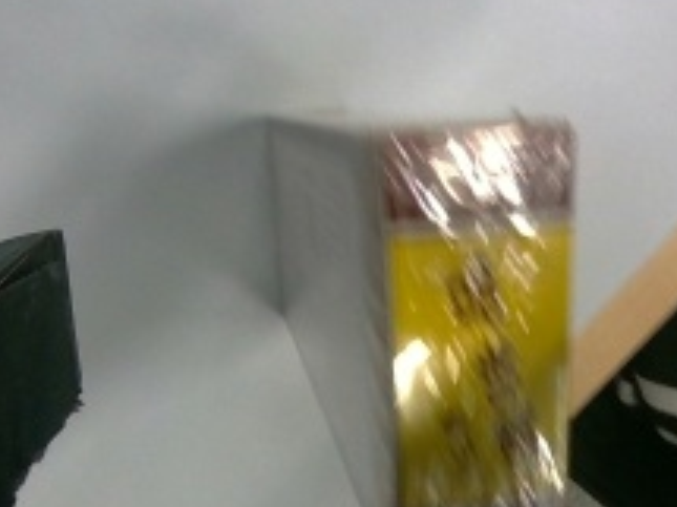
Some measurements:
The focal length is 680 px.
depth of point (659, 155): 21.2cm
point (215, 272) depth estimate: 19.4cm
measured depth of point (621, 244): 21.5cm
nearer item, point (423, 96) vs point (464, 143): Point (464, 143)
depth to point (325, 486): 21.4cm
distance camera to point (533, 77): 20.0cm
3D dist point (659, 155) to point (533, 77): 5.0cm
3D dist point (464, 143) to point (423, 96): 11.6cm
